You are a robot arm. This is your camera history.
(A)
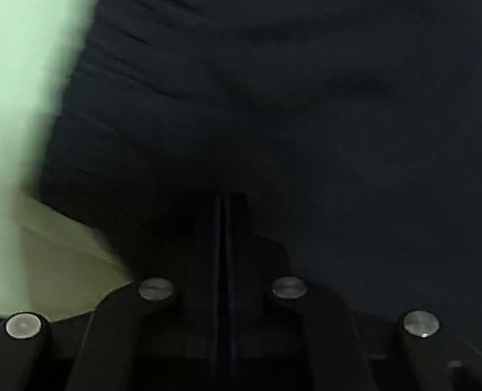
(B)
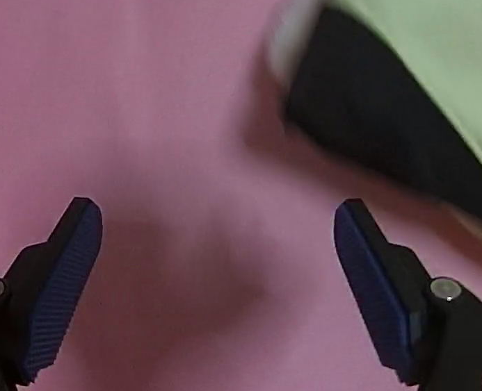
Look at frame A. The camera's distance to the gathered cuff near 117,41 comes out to 11.7 cm.
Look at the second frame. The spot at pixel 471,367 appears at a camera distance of 6.3 cm.
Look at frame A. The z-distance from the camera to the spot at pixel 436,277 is 14.4 cm.
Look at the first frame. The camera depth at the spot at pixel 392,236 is 13.7 cm.
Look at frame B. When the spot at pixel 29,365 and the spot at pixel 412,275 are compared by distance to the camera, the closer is the spot at pixel 29,365.
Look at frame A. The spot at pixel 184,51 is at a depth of 11.9 cm.
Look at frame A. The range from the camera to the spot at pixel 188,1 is 11.7 cm.
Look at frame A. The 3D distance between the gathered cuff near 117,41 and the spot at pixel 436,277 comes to 13.5 cm.
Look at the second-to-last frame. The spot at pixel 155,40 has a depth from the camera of 11.8 cm.
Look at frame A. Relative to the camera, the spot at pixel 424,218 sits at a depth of 13.9 cm.
